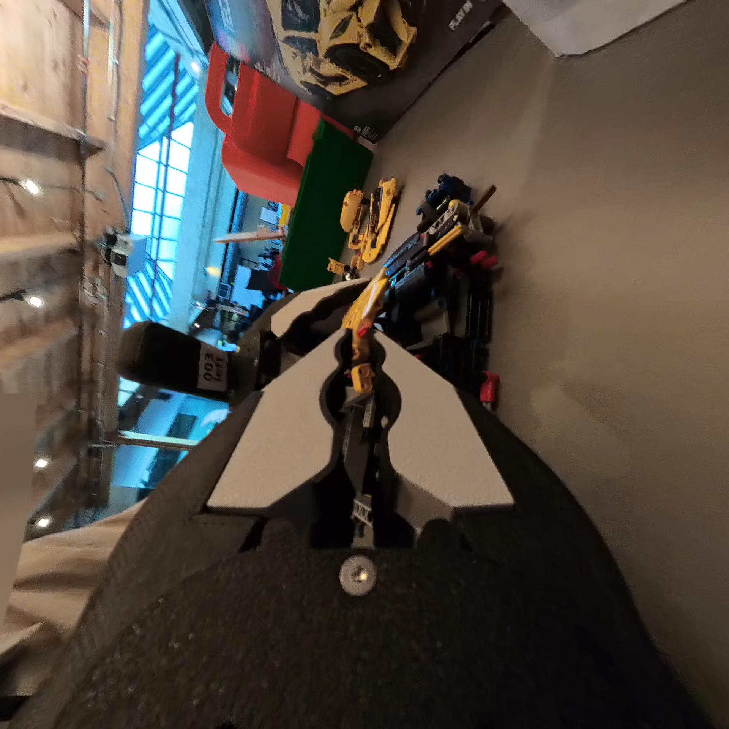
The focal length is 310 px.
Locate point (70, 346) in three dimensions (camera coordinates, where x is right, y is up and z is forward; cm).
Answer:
(-439.3, 26.4, 456.9)

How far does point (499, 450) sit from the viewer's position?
0.076 metres

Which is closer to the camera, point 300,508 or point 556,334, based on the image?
point 300,508

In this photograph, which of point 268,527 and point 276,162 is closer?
point 268,527

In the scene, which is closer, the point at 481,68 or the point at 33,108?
the point at 481,68

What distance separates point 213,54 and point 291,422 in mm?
865

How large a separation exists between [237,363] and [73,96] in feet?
19.029

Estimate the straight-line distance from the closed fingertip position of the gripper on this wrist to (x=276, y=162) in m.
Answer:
0.718

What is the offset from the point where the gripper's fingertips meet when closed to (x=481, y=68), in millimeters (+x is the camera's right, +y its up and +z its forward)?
(97, 228, 99)

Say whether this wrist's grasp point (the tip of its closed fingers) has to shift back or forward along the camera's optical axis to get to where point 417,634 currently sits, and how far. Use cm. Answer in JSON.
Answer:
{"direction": "back", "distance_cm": 10.9}

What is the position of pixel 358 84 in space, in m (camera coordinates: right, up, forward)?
(-0.007, 0.358, 0.391)

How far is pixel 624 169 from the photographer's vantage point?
0.122m

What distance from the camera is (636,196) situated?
11.6cm

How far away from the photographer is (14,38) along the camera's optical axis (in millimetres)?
2849

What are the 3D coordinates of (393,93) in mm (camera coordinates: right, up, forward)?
(36, 337, 380)

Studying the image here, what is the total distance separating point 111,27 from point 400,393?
6.056m

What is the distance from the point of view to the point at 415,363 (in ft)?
0.354

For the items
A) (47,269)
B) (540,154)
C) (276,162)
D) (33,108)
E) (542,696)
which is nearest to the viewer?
(542,696)

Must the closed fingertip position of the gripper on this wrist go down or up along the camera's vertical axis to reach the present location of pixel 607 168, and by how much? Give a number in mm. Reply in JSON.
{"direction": "up", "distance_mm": 68}

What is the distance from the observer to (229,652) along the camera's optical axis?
42 mm

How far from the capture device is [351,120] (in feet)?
1.581

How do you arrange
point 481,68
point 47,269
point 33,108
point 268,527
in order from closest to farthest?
point 268,527 < point 481,68 < point 33,108 < point 47,269

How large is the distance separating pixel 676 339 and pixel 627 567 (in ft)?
0.234

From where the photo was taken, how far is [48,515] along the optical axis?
4.640m

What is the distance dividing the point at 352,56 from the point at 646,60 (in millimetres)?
341

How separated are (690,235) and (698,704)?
0.128m

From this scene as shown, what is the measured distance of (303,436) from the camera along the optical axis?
8.0 cm
